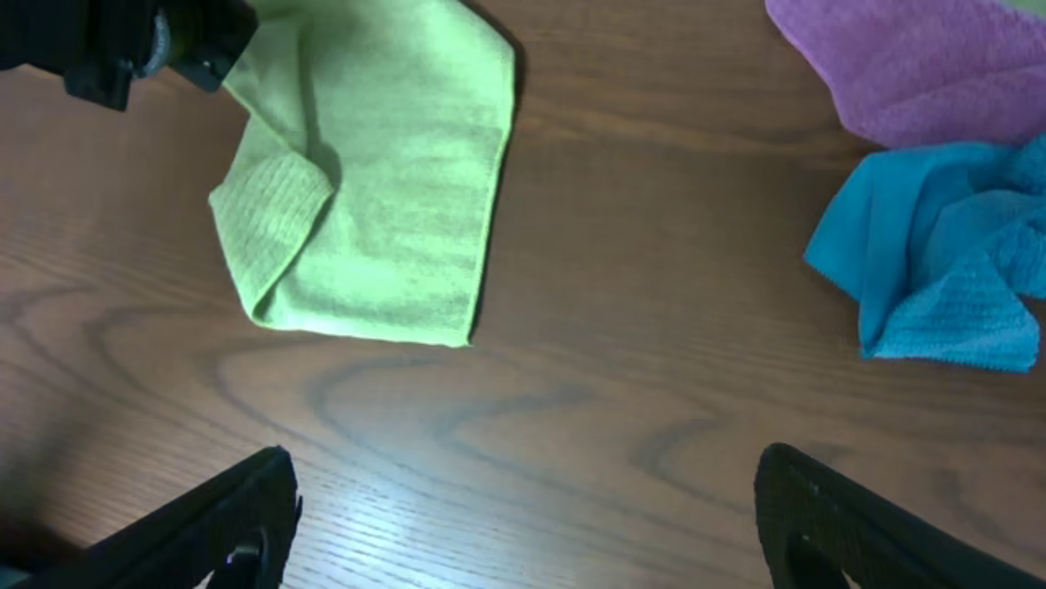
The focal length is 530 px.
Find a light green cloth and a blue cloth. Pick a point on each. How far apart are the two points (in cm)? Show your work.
Light green cloth: at (368, 80), depth ≈ 43.5 cm
Blue cloth: at (927, 244), depth ≈ 29.1 cm
Offset across the image ≈ 38.0 cm
Depth offset = 43.5 - 29.1 = 14.4 cm
Total distance = sqrt(offset across the image^2 + depth offset^2) = sqrt(38.0^2 + 14.4^2) = 40.6 cm
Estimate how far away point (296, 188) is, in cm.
41.0
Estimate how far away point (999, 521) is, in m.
0.30
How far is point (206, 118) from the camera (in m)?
0.46
